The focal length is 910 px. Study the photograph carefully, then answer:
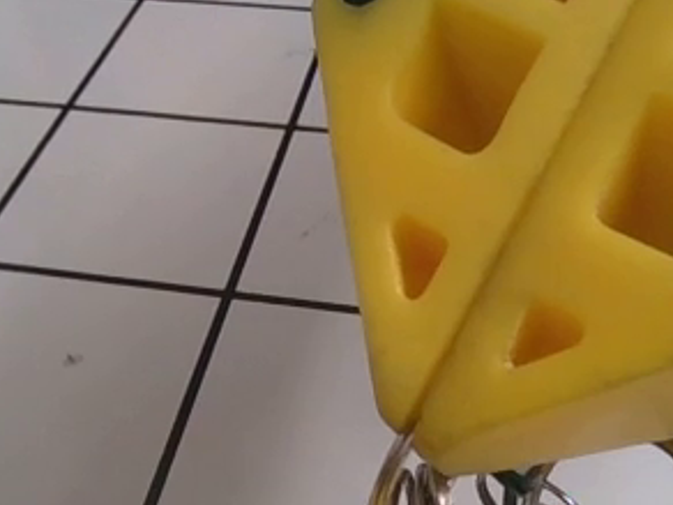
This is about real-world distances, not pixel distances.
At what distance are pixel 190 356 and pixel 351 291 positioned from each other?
2.38 inches

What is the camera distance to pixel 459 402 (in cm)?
7.3

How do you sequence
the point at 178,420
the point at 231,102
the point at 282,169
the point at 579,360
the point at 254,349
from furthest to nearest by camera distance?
the point at 231,102
the point at 282,169
the point at 254,349
the point at 178,420
the point at 579,360

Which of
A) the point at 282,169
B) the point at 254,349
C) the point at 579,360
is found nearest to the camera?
the point at 579,360

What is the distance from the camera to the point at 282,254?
33.1cm

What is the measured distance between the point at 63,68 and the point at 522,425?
0.394m

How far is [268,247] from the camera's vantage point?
333mm

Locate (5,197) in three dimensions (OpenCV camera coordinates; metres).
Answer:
(-0.130, -0.021, 0.358)

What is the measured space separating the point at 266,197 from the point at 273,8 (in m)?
0.149

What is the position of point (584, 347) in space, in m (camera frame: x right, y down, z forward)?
(0.019, 0.007, 0.069)

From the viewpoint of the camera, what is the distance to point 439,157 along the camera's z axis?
75mm

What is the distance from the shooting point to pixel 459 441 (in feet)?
0.243

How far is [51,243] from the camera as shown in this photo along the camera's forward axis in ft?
1.107

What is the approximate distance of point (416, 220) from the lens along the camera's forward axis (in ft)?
0.246

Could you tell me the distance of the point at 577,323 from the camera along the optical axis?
6.9cm

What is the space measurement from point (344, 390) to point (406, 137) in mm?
215

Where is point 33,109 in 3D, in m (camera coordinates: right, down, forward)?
(-0.133, -0.062, 0.402)

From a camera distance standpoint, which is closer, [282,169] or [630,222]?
[630,222]

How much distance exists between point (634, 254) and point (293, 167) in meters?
0.305

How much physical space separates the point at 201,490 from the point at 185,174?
0.487 feet

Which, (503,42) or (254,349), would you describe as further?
(254,349)

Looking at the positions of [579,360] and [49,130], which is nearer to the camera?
[579,360]

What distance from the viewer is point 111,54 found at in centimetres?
43.5
